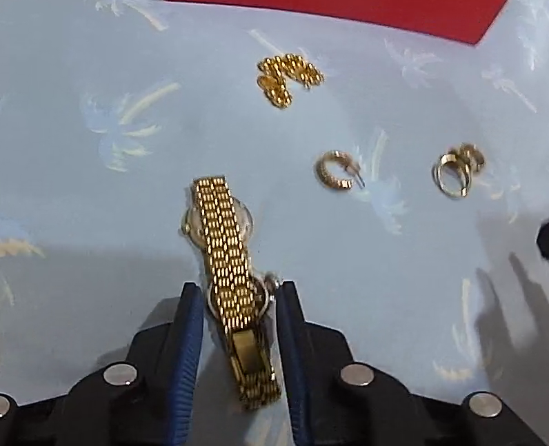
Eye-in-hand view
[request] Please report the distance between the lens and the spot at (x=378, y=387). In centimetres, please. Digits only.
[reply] 8
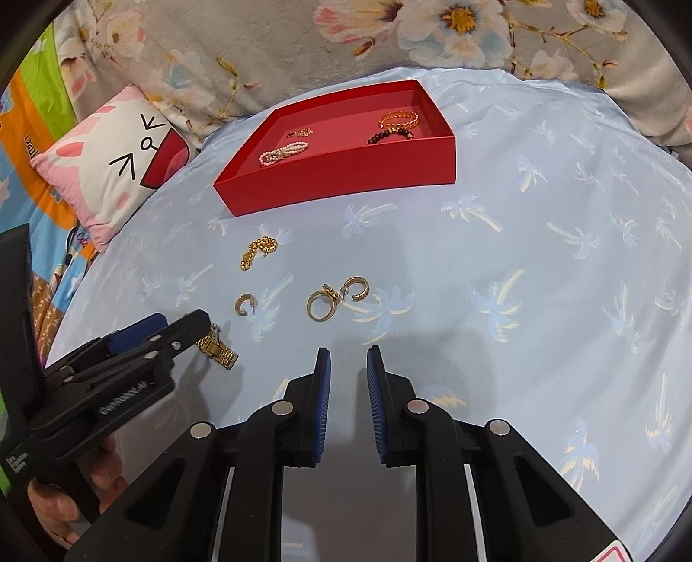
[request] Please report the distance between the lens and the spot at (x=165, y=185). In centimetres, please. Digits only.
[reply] 46
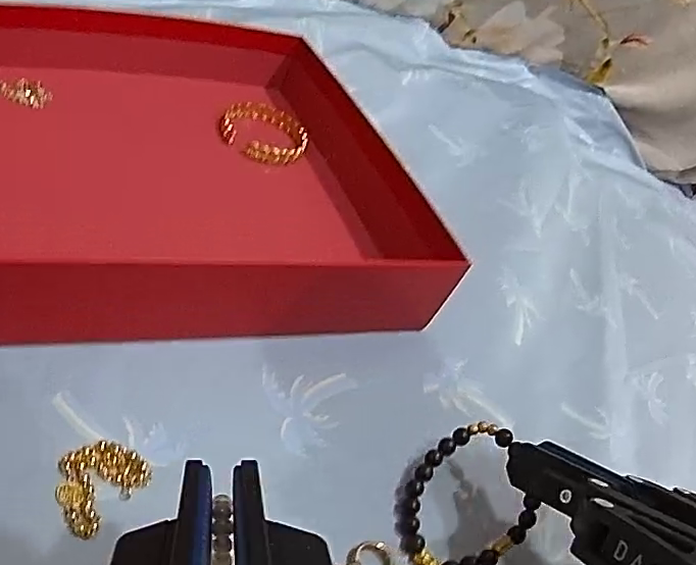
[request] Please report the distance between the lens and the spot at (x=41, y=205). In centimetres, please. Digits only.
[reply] 28
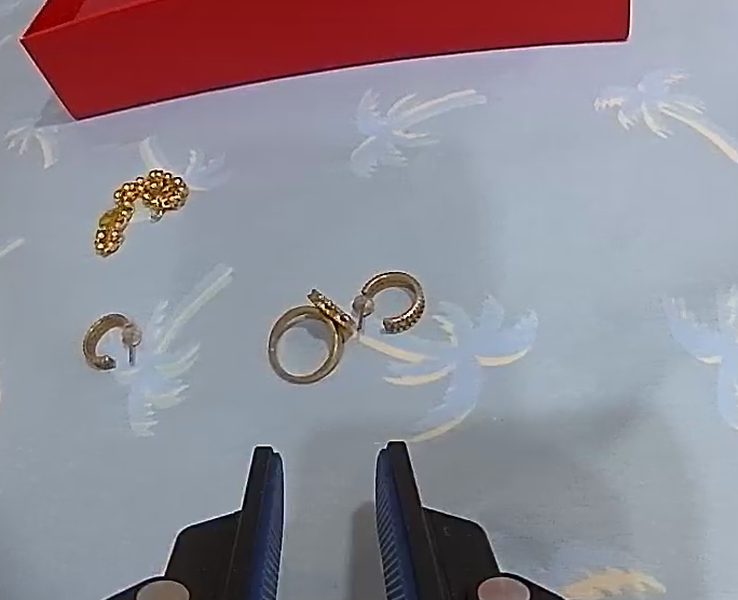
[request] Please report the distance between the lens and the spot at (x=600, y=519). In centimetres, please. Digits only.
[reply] 14
